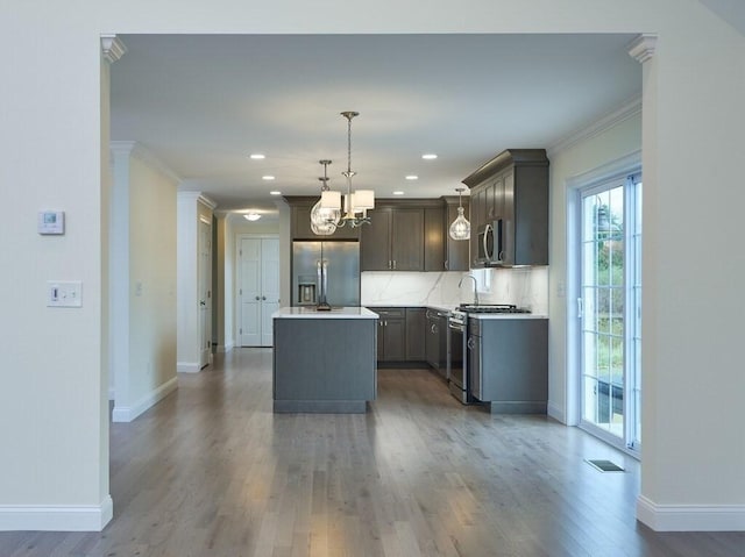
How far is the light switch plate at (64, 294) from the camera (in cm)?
310.0
